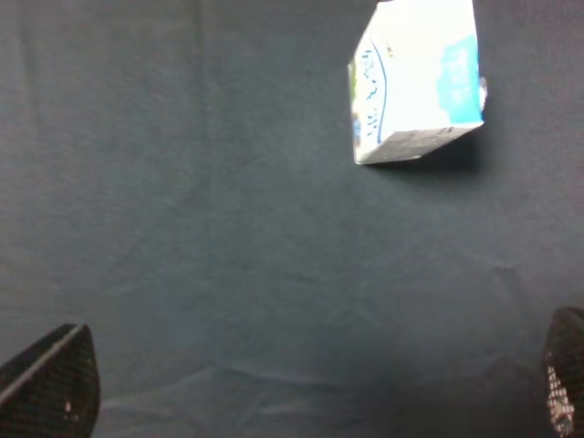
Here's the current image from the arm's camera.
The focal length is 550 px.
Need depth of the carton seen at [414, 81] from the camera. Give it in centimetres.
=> 25.7 centimeters.
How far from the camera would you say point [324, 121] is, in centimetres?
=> 36.0 centimeters.
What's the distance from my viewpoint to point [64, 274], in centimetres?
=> 35.3 centimeters.
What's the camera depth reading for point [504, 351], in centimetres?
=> 35.6 centimeters.
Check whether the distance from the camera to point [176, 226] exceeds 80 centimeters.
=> No.
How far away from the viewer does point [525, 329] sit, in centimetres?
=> 35.6 centimeters.
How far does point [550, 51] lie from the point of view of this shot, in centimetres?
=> 36.4 centimeters.
